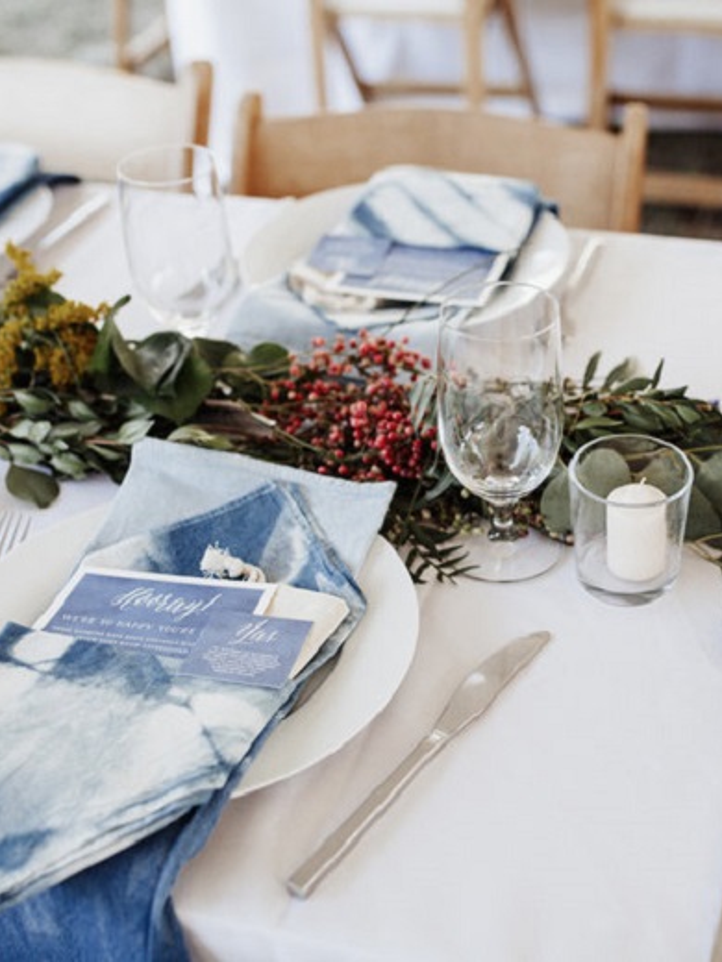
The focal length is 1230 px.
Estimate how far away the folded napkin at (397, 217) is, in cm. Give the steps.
Edges: (243, 254), (567, 264)
True size parallel to the image plane ≈ 33.9 cm
Apparent size = sqrt((567 - 243)^2 + (264 - 254)^2) = 324 px
Distance = focal length * true size / apparent size = 1230 * 33.9 / 324 = 128.7 cm
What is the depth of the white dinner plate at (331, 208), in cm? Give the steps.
Edges: (246, 243), (573, 247)
True size parallel to the image plane ≈ 36.0 cm
Apparent size = sqrt((573 - 246)^2 + (247 - 243)^2) = 327 px
Distance = focal length * true size / apparent size = 1230 * 36.0 / 327 = 135.4 cm
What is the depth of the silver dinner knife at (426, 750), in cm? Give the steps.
Edges: (532, 632), (290, 895)
True size parallel to the image plane ≈ 23.1 cm
Apparent size = sqrt((532 - 290)^2 + (895 - 632)^2) = 357 px
Distance = focal length * true size / apparent size = 1230 * 23.1 / 357 = 79.6 cm
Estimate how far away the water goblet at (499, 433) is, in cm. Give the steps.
Edges: (497, 284), (505, 582)
True size parallel to the image plane ≈ 21.8 cm
Apparent size = sqrt((505 - 497)^2 + (582 - 284)^2) = 298 px
Distance = focal length * true size / apparent size = 1230 * 21.8 / 298 = 90.0 cm
